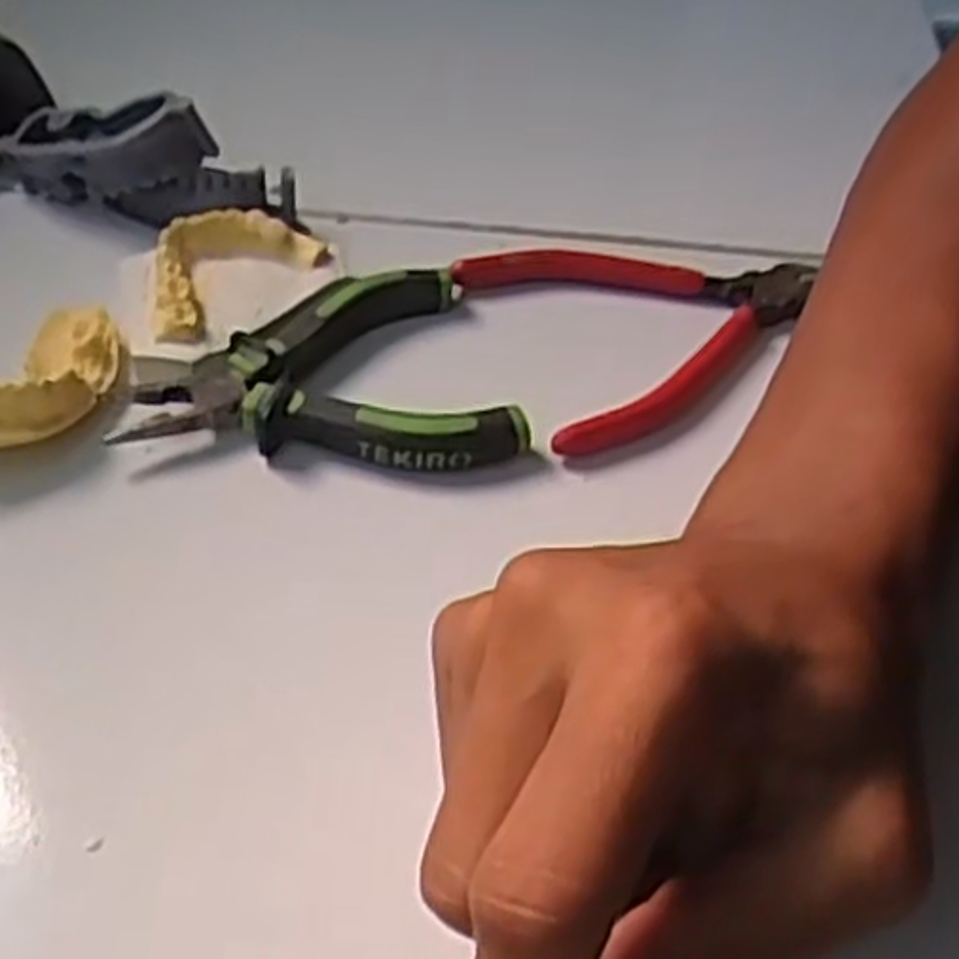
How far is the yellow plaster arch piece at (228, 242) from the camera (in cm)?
40.6
